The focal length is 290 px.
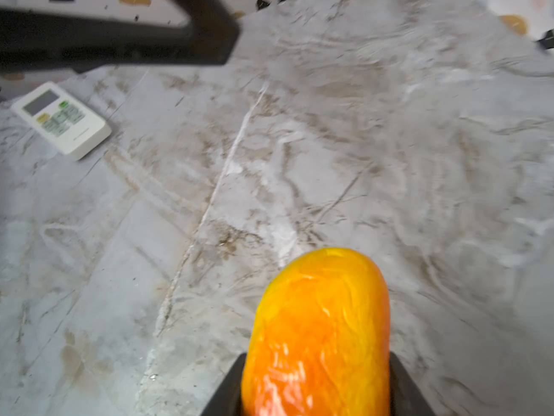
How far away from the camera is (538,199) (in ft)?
0.806

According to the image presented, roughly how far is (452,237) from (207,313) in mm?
229

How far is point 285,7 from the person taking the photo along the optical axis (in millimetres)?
454

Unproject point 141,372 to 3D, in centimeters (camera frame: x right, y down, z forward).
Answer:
(-10.4, 12.1, 24.6)

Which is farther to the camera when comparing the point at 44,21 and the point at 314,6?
the point at 314,6

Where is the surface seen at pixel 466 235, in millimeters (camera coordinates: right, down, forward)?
(178, 24, 244)

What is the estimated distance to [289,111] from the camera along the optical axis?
35.0 centimetres

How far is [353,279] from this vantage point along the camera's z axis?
0.078m

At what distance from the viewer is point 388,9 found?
415 millimetres

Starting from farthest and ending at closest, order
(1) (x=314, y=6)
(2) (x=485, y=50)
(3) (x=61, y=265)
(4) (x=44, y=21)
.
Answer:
(1) (x=314, y=6) → (2) (x=485, y=50) → (3) (x=61, y=265) → (4) (x=44, y=21)

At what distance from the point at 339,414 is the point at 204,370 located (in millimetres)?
203

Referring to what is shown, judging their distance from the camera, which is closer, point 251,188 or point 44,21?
point 44,21

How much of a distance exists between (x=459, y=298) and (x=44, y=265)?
0.382m

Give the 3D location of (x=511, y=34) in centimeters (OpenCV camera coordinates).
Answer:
(33.0, -22.9, 35.2)

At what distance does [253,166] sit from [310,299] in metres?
0.256

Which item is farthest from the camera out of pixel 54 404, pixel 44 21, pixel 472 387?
pixel 54 404

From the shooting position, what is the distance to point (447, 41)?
1.193ft

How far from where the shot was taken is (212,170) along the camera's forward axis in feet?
1.073

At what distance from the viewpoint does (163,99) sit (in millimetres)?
392

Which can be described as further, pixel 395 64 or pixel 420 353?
pixel 395 64

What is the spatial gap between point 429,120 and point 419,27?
17.2cm

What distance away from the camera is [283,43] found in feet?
1.354

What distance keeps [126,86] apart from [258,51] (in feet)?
0.605
